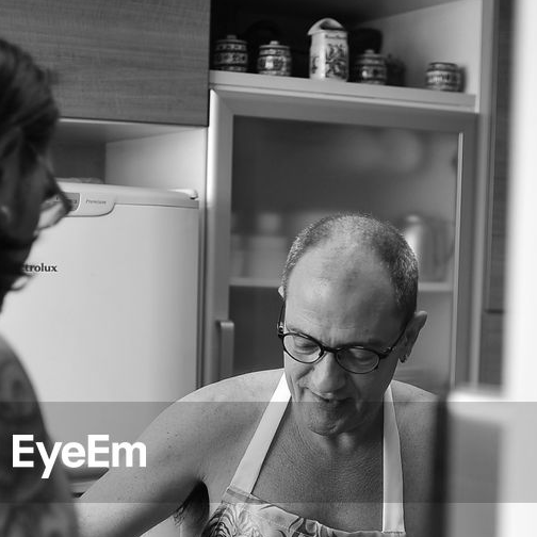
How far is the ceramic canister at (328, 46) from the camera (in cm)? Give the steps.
Edges: (327, 18), (329, 80)
Physical size ≈ 13.6 cm
Apparent size = sqrt((329 - 327)^2 + (80 - 18)^2) = 62 px
Focal length ≈ 1260 px
Distance = focal length * physical size / apparent size = 1260 * 13.6 / 62 = 276.4 cm
